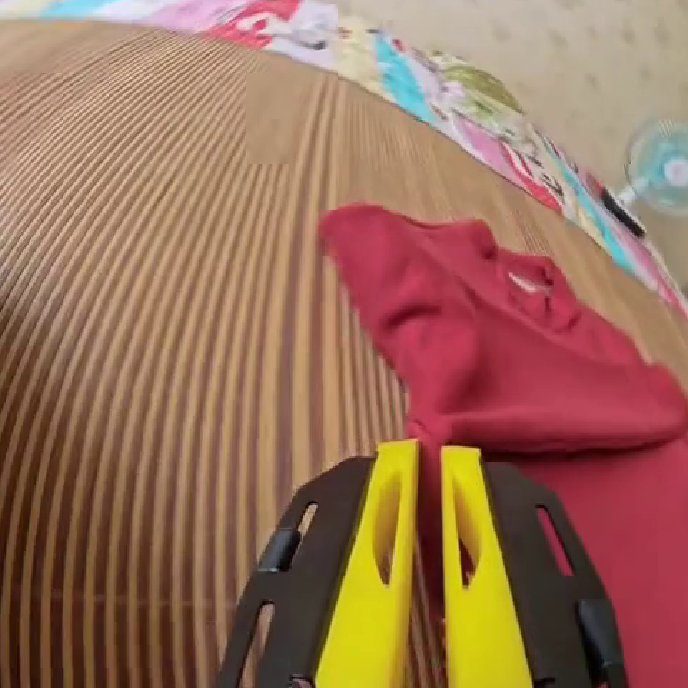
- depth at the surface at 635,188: 1274 millimetres.
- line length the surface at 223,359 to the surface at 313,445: 66 millimetres.
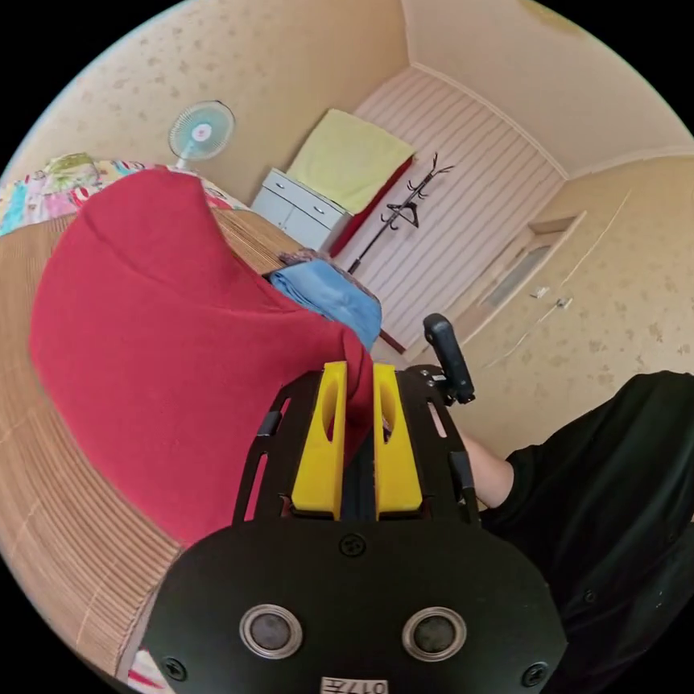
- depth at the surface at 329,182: 1876 millimetres.
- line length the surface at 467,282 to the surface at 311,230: 1760 millimetres.
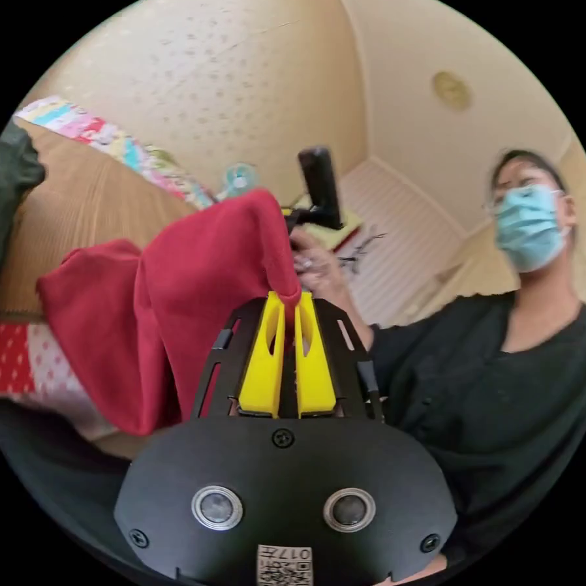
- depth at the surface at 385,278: 2634 millimetres.
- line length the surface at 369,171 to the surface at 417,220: 1221 millimetres.
